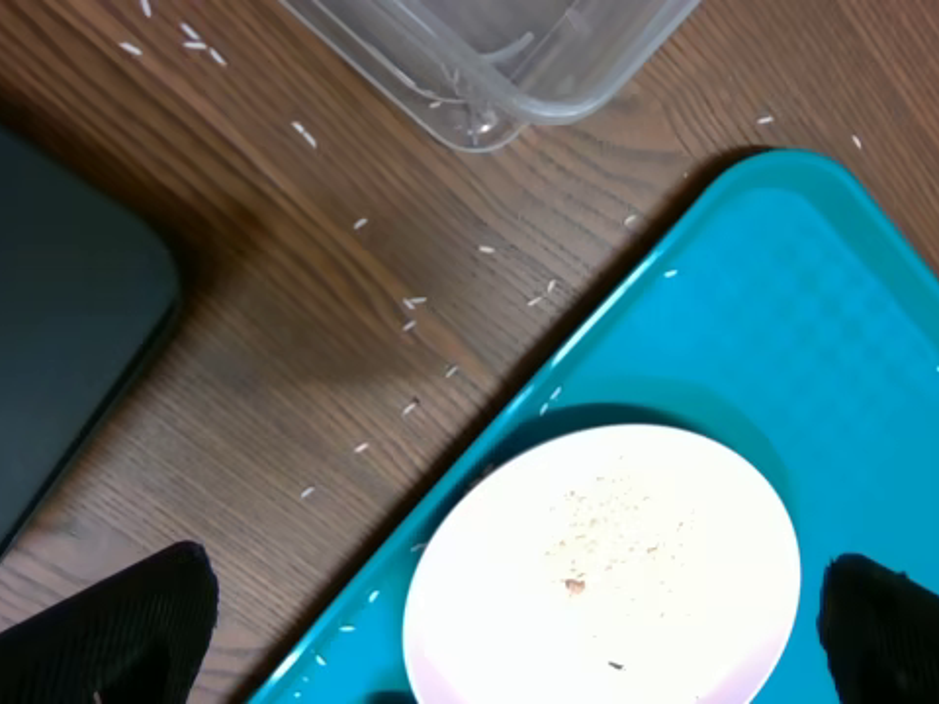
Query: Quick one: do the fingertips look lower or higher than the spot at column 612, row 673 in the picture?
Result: The fingertips are higher in the picture.
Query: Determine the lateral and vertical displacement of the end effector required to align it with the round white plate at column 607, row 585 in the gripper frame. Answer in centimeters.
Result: Go 4.1 centimeters to the right and 15.8 centimeters down.
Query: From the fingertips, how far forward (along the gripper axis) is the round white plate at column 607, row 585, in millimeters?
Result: The round white plate at column 607, row 585 is 150 millimeters ahead.
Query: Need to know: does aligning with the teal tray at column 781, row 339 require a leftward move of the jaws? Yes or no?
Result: No
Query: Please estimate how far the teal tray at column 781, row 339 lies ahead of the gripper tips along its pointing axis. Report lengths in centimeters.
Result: That'd be 19.7 centimeters.
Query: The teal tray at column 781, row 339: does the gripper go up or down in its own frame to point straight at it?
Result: To aim directly at the teal tray at column 781, row 339, the end effector must shift, in its own frame, down.
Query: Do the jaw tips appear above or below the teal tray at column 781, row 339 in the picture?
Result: In the picture, the jaw tips are below the teal tray at column 781, row 339.
